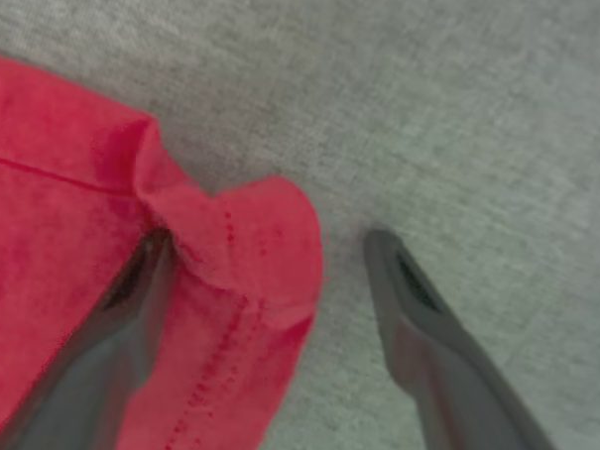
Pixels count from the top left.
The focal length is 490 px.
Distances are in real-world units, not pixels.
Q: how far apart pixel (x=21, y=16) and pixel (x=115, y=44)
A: 16mm
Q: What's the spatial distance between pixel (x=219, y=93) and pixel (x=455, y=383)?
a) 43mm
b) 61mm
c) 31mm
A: b) 61mm
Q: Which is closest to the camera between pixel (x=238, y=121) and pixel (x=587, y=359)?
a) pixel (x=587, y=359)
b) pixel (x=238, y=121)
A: b) pixel (x=238, y=121)
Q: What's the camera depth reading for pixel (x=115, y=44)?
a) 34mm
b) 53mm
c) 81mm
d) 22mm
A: c) 81mm
